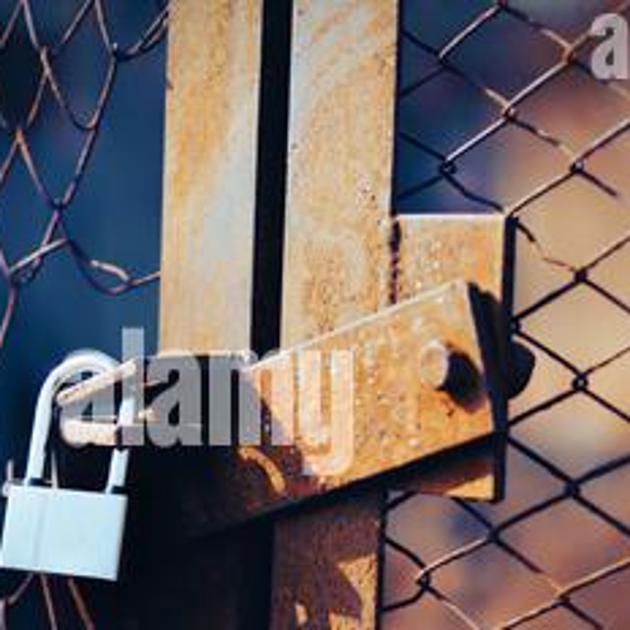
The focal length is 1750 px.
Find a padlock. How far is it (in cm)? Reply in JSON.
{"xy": [66, 511], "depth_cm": 64.3}
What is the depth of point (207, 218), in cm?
66.9
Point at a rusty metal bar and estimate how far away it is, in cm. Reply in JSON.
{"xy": [321, 411], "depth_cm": 62.6}
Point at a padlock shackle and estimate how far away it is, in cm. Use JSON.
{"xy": [47, 414], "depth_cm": 65.6}
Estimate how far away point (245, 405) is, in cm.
64.6
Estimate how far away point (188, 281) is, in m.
0.676
